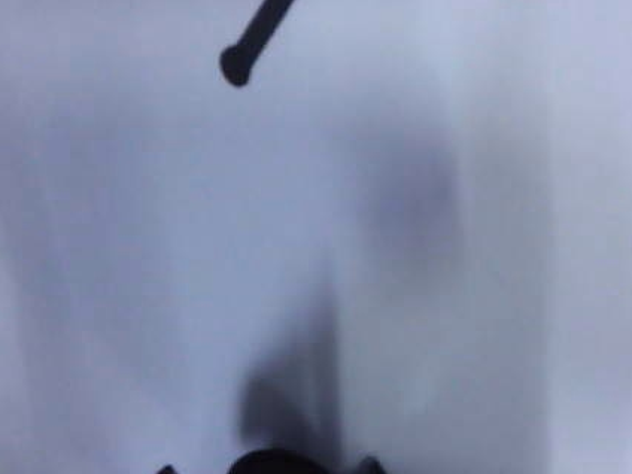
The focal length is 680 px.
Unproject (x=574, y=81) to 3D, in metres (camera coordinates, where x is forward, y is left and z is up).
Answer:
(0.083, -0.032, 0.019)

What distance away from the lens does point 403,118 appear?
9.1 centimetres

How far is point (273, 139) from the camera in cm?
9.8

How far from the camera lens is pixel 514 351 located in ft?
0.307

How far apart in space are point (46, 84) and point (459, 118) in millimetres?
66

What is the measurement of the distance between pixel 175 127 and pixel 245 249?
2.1 centimetres

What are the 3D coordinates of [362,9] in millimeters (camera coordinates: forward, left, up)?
(90, -6, 31)

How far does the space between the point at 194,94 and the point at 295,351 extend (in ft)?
0.137

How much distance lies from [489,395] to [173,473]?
0.150 ft

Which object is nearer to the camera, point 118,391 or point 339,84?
point 339,84

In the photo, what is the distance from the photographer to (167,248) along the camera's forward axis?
0.109 meters

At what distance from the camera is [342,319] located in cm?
10.1

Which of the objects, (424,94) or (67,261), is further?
(67,261)

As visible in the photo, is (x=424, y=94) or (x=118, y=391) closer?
(x=424, y=94)

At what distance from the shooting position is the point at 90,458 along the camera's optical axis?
0.409ft

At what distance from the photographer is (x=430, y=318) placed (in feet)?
0.318

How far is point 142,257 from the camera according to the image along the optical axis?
0.364ft

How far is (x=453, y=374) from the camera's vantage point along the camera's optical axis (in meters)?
0.098

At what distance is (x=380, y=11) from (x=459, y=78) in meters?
0.014

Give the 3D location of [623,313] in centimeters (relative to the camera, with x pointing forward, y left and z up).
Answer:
(8.8, -4.0, -1.0)

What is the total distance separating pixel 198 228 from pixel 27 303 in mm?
38
